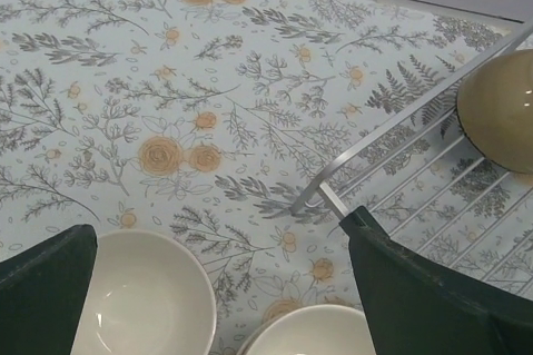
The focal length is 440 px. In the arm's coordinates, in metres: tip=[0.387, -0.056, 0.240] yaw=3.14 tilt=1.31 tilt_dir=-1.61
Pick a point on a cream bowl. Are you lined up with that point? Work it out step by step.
Cream bowl: pixel (147, 324)
Spot straight below the gripper: (193, 313)
Offset right in the picture: about -0.034 m
Offset up in the picture: about -0.003 m
Picture right, in the arm's axes = (cos(yaw), sin(yaw)) = (cos(3.14), sin(3.14)) = (-1.000, 0.002)
Picture up, in the arm's axes = (-sin(yaw), cos(yaw)) = (-0.002, -1.000)
Move = offset right * picture right + offset up * picture up = -0.034 * (-1.000, 0.002) + (-0.003) * (-0.002, -1.000) = (0.034, 0.003) m
Goal = tip + move = (0.387, -0.056) + (0.034, 0.003) = (0.421, -0.053) m
Length of the move = sqrt(0.034^2 + 0.003^2) = 0.034 m
Lined up (within 0.02 m)? 0.034 >= 0.02, so no
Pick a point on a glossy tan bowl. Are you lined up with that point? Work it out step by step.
Glossy tan bowl: pixel (525, 102)
Spot straight below the gripper: (193, 313)
Offset right in the picture: about 0.249 m
Offset up in the picture: about 0.154 m
Picture right, in the arm's axes = (cos(yaw), sin(yaw)) = (cos(3.14), sin(3.14)) = (-1.000, 0.002)
Picture up, in the arm's axes = (-sin(yaw), cos(yaw)) = (-0.002, -1.000)
Move = offset right * picture right + offset up * picture up = 0.249 * (-1.000, 0.002) + 0.154 * (-0.002, -1.000) = (-0.249, -0.154) m
Goal = tip + move = (0.387, -0.056) + (-0.249, -0.154) = (0.138, -0.210) m
Length of the move = sqrt((-0.249)^2 + (-0.154)^2) = 0.293 m
Lined up (within 0.02 m)? 0.293 >= 0.02, so no
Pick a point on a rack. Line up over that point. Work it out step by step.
Rack: pixel (332, 197)
Spot straight below the gripper: (193, 313)
Offset right in the picture: about 0.096 m
Offset up in the picture: about 0.079 m
Picture right, in the arm's axes = (cos(yaw), sin(yaw)) = (cos(3.14), sin(3.14)) = (-1.000, 0.002)
Picture up, in the arm's axes = (-sin(yaw), cos(yaw)) = (-0.002, -1.000)
Move = offset right * picture right + offset up * picture up = 0.096 * (-1.000, 0.002) + 0.079 * (-0.002, -1.000) = (-0.096, -0.079) m
Goal = tip + move = (0.387, -0.056) + (-0.096, -0.079) = (0.291, -0.135) m
Length of the move = sqrt((-0.096)^2 + (-0.079)^2) = 0.124 m
Lined up before moving (within 0.02 m)? 0.124 >= 0.02, so no
